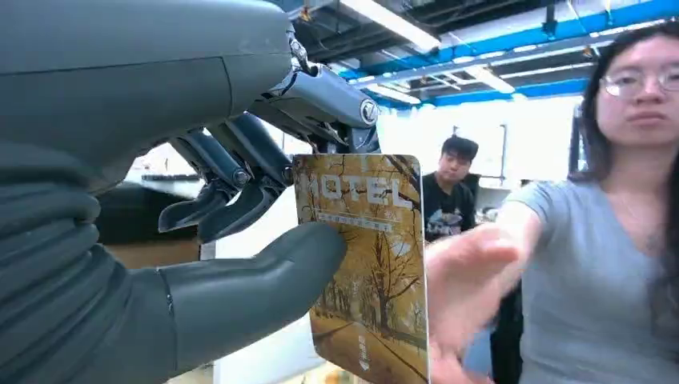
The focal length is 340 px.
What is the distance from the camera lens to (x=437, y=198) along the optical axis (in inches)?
75.15

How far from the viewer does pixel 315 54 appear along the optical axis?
4375 millimetres

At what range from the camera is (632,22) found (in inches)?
123.41

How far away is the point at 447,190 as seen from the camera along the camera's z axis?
6.276ft
